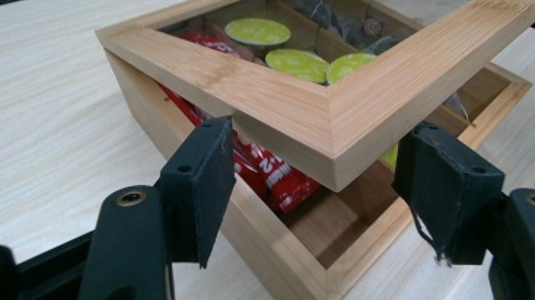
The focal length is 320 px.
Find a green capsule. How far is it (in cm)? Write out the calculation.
Location: (255, 31)
Opposite edges: (228, 25), (288, 39)
Size in pixels = sqrt((288 - 228)**2 + (39 - 25)**2) = 62 px
Real size ~ 5.0 cm
Distance = focal length * real size / size in pixels = 320 * 5.0 / 62 = 25.8 cm
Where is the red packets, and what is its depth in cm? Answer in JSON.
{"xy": [273, 169], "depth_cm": 16.5}
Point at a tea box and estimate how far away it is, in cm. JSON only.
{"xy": [273, 241], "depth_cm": 14.3}
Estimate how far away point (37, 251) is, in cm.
20.4
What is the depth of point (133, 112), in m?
0.272
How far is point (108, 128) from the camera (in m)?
0.275
